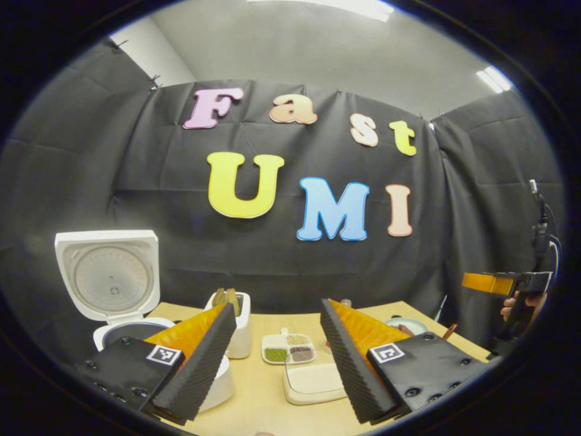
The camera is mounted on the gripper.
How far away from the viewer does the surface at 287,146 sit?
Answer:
Around 88.8 cm.
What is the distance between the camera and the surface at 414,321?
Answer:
The camera is 57.2 cm from the surface at 414,321.
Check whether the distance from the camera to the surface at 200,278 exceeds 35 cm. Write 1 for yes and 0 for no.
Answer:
1
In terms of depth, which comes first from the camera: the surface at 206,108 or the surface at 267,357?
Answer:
The surface at 267,357 is closer to the camera.
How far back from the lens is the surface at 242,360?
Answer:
The camera is 42.6 cm from the surface at 242,360.
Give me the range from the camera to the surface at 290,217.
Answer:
That's 88.0 cm.
